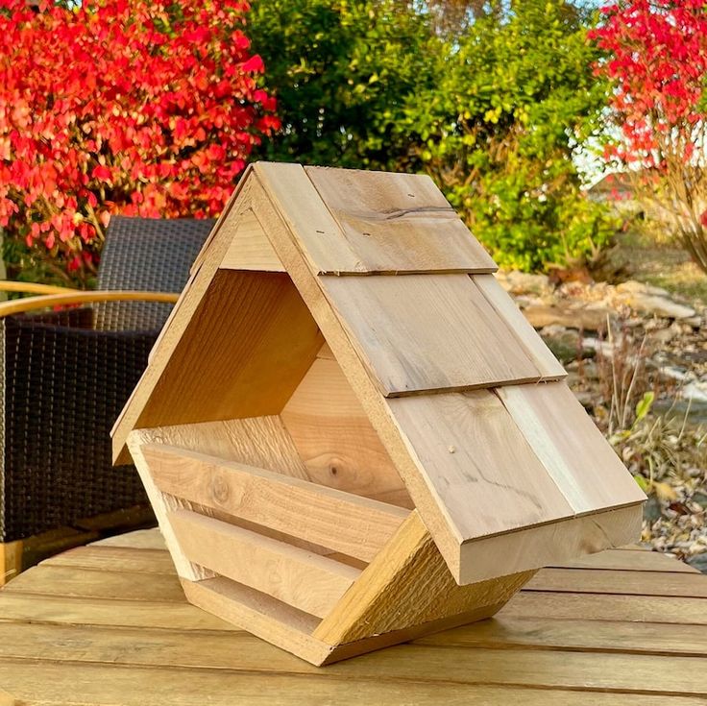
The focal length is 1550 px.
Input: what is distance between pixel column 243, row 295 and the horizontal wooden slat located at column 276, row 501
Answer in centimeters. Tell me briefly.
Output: Approximately 14.7 centimetres.
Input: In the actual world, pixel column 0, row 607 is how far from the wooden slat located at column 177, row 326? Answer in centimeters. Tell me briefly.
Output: Best guess: 23.6 centimetres.
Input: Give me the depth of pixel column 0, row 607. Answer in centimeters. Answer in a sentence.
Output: It's 108.7 centimetres away.
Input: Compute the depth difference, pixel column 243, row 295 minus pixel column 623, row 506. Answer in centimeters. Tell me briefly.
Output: About 15.0 centimetres.
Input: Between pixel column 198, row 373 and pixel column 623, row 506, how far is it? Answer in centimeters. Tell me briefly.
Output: Looks like 34.6 centimetres.
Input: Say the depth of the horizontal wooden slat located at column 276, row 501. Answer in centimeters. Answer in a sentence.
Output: It's 101.9 centimetres away.
